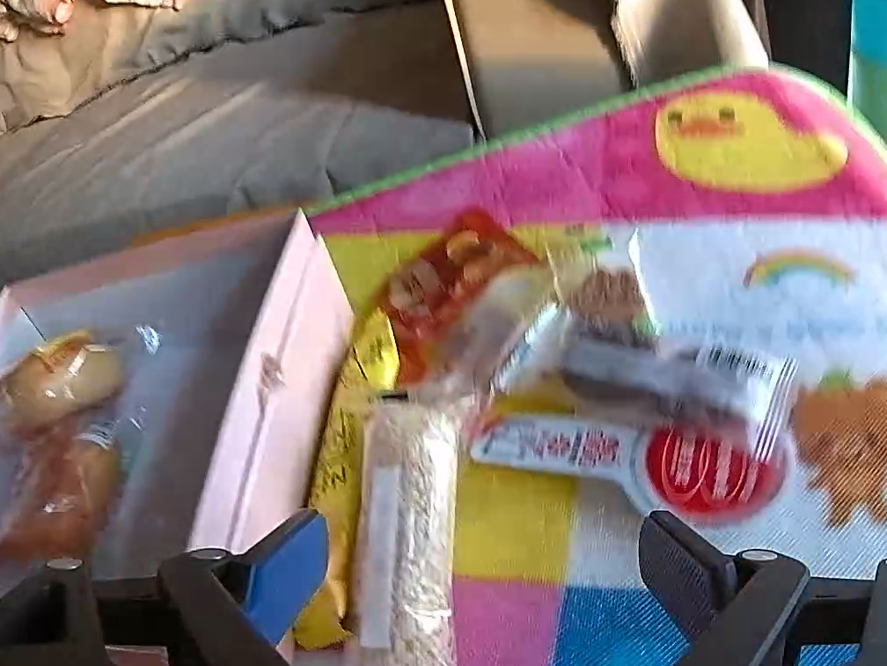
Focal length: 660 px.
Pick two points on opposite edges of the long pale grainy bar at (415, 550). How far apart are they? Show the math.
True size ≈ 3.0 cm
Edges: (355, 550), (451, 550)
Apparent size = 451 - 355 = 96 px
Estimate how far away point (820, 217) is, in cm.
30.6
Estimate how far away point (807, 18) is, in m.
0.91
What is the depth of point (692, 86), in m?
0.42
